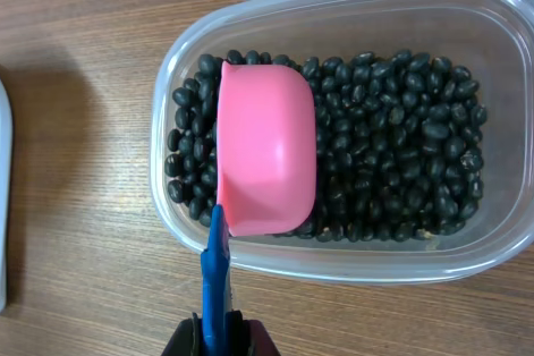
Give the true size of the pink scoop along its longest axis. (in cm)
about 6.2 cm
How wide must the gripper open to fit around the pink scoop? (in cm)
about 3.6 cm
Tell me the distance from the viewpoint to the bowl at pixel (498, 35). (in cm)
about 13.9 cm
